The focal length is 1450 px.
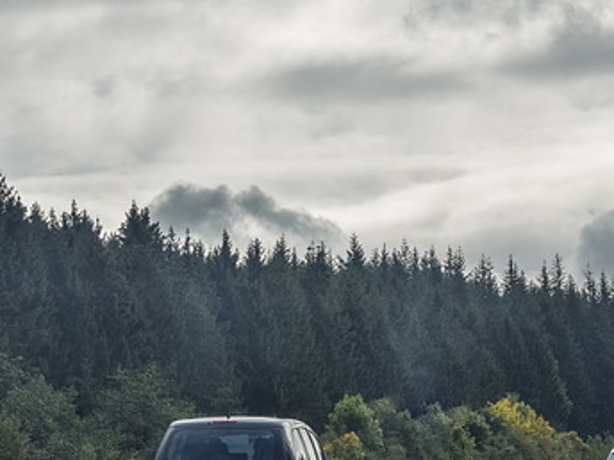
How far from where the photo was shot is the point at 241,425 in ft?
49.6

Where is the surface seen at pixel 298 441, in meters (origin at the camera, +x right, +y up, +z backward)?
(-0.09, -2.32, -15.81)

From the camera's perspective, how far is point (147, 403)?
243ft

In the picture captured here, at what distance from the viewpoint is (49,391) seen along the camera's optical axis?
7278cm

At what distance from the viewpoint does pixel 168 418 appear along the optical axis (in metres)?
73.9

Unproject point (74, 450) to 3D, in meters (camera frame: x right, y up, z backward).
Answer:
(-9.75, -9.23, -60.46)

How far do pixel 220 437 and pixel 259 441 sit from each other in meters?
0.41

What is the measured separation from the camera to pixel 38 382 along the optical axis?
7343 cm

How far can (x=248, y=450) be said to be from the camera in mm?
15018

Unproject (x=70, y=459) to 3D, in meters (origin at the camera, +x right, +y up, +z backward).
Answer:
(-9.71, -9.42, -59.26)

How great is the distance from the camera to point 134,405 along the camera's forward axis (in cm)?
7399

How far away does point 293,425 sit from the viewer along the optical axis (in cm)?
1577

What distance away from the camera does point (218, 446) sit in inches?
592

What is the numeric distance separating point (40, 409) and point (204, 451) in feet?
175
